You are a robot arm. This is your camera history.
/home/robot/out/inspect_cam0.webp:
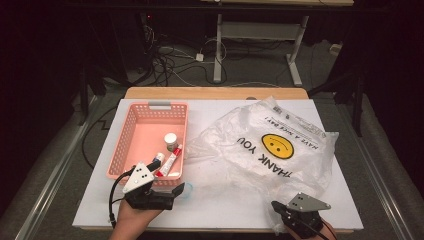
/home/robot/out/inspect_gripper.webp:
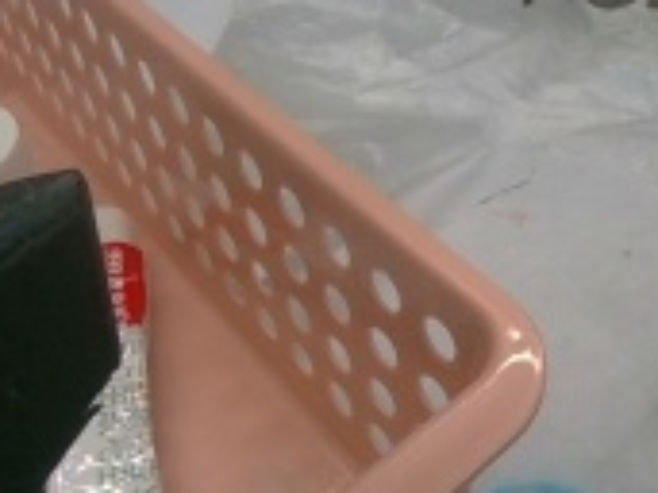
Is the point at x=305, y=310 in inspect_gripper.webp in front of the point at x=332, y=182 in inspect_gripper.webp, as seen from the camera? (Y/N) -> N
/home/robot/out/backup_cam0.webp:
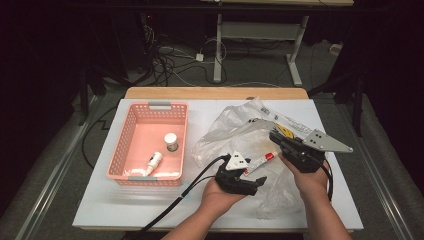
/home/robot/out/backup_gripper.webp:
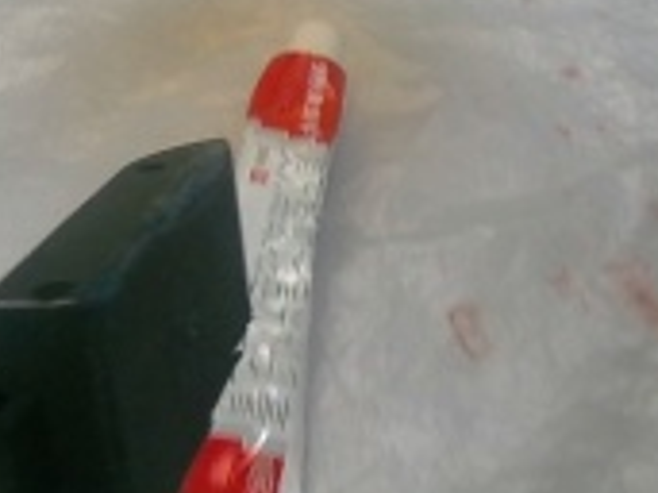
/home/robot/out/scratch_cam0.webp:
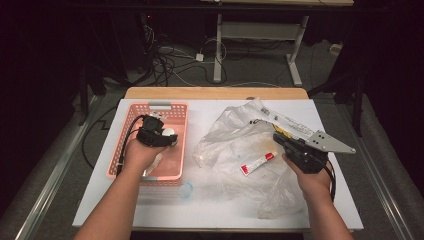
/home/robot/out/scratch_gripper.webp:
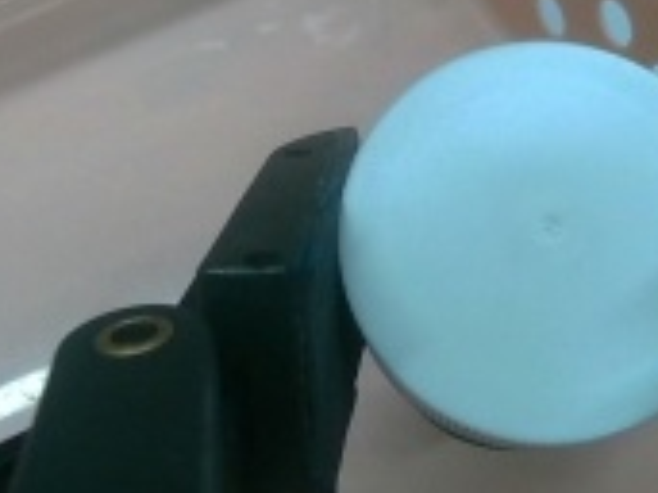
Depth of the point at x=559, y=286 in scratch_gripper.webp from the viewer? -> 7.0 cm
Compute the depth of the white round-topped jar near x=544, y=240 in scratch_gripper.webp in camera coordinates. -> 7.1 cm
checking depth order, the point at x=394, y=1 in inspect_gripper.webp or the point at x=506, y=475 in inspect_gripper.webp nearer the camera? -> The point at x=506, y=475 in inspect_gripper.webp
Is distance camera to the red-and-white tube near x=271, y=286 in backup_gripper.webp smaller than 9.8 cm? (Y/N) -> N
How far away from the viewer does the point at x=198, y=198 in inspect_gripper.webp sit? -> 21.4 cm
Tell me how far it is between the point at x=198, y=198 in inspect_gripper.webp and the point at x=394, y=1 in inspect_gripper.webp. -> 18.5 cm
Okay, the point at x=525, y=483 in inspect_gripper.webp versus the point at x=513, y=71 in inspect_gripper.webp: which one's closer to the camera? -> The point at x=525, y=483 in inspect_gripper.webp
